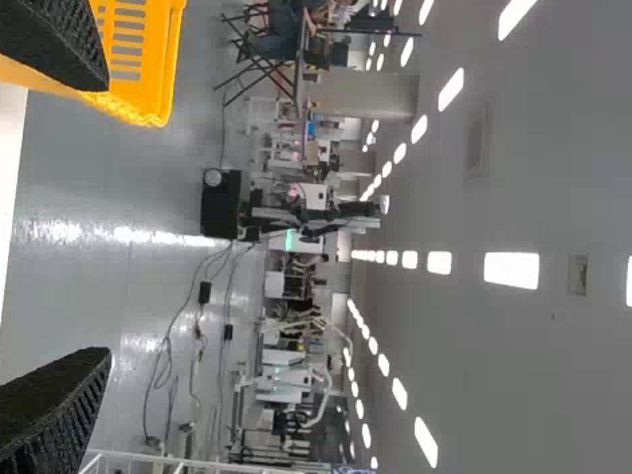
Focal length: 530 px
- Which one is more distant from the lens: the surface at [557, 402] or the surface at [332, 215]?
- The surface at [332, 215].
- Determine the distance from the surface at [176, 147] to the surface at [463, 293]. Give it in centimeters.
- About 358 centimeters, straight-line.
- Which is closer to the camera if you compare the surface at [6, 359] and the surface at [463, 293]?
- The surface at [6, 359].
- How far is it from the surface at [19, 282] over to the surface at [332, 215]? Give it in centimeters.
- Approximately 298 centimeters.
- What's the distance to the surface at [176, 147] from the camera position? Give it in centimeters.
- It's about 364 centimeters away.
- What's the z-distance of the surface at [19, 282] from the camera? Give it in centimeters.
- Maybe 188 centimeters.
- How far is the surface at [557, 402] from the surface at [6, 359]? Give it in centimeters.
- ~326 centimeters
